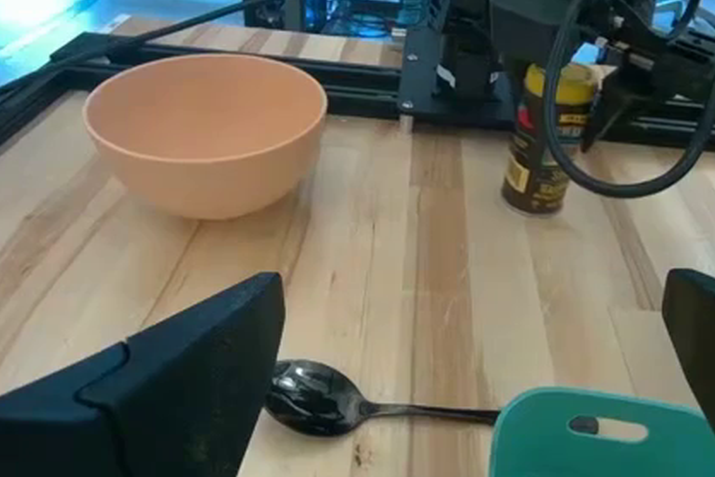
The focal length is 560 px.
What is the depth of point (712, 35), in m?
0.320
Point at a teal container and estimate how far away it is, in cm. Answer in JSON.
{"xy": [560, 465], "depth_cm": 24.3}
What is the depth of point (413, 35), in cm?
61.6
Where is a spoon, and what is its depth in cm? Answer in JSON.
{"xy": [317, 402], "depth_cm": 25.9}
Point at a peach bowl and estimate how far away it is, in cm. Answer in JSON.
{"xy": [202, 120], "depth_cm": 41.7}
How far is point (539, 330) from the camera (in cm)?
33.1
